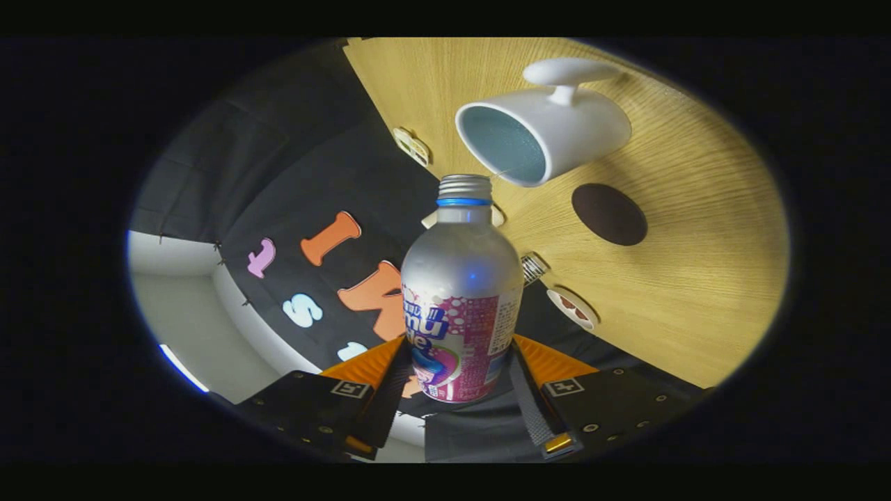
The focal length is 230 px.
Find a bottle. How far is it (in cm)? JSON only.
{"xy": [461, 292], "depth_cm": 9.3}
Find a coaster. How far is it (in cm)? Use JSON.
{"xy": [609, 213], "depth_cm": 17.1}
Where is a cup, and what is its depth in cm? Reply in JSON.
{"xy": [557, 125], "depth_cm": 7.0}
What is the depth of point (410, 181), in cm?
68.8
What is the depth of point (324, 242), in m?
0.702
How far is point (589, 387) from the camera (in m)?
0.063
